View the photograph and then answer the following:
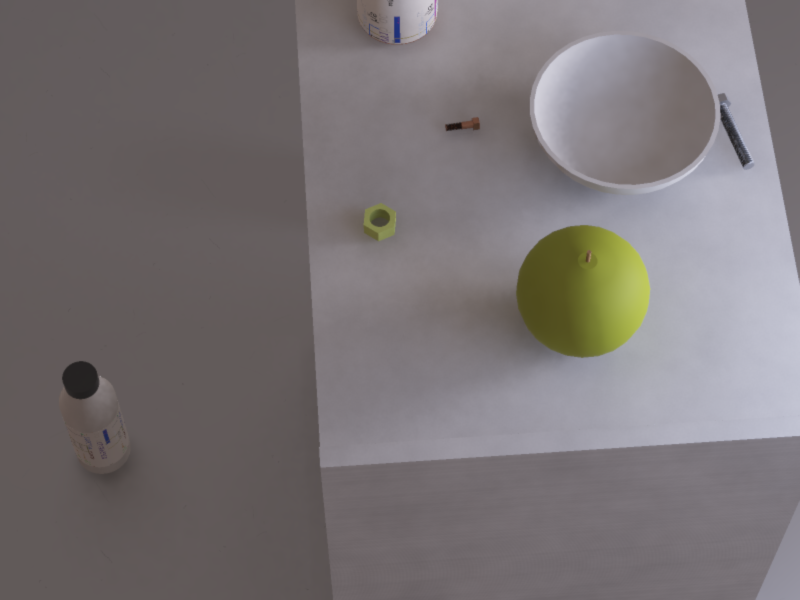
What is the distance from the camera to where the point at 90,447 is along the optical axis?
1744 millimetres

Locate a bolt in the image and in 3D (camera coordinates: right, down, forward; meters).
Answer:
(734,133), at (0.213, -0.106, 1.257)

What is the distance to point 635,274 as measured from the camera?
1.146 metres

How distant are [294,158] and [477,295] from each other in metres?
0.774

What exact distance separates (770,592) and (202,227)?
2.101 feet

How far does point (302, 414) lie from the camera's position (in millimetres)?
1823

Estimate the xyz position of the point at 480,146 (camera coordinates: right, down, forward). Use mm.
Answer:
(52, -98, 1264)

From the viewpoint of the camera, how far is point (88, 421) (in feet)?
5.582

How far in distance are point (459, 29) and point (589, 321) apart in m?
0.267

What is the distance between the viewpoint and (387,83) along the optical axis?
4.224ft

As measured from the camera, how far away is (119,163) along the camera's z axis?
1.955 metres

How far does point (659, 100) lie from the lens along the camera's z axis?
1.272 m

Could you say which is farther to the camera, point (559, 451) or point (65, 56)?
point (65, 56)

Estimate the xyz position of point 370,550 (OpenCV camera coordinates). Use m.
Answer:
(-0.019, 0.162, 1.277)

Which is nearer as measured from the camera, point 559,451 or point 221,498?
point 559,451

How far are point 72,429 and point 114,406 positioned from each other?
0.043m

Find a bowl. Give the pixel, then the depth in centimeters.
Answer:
(624, 112), 127.1 centimeters

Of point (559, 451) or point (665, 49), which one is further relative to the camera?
point (665, 49)

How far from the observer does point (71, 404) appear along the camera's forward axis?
1692mm
